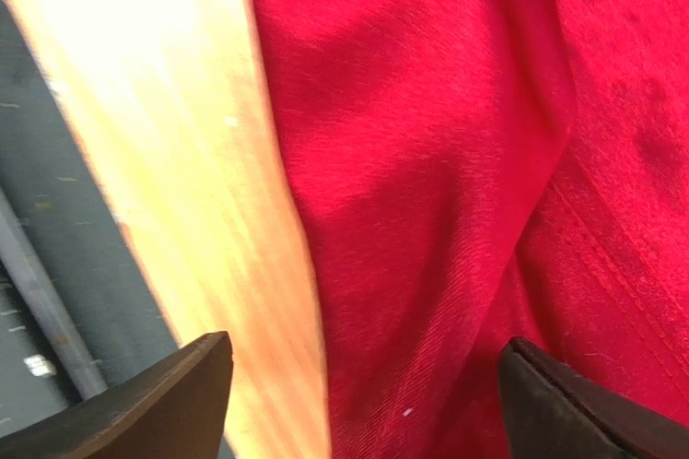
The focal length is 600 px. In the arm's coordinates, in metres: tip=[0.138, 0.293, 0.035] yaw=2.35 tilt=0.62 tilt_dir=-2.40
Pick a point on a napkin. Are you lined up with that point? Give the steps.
Napkin: pixel (681, 160)
Spot straight below the gripper: (360, 328)
Gap right in the picture ≈ 0.084 m
Gap up in the picture ≈ 0.045 m
Picture right, in the arm's axes = (cos(yaw), sin(yaw)) = (cos(2.35), sin(2.35)) = (-0.703, 0.711)
Picture up, in the arm's axes = (-sin(yaw), cos(yaw)) = (-0.711, -0.703)
Move = gap right × picture right + gap up × picture up = 0.084 × (-0.703, 0.711) + 0.045 × (-0.711, -0.703) = (-0.091, 0.028) m
Goal = tip + move = (0.138, 0.293) + (-0.091, 0.028) = (0.047, 0.321) m
Distance to move = √((-0.091)² + 0.028²) = 0.095 m
Lined up (within 0.02 m)? 0.095 ≥ 0.02, so no
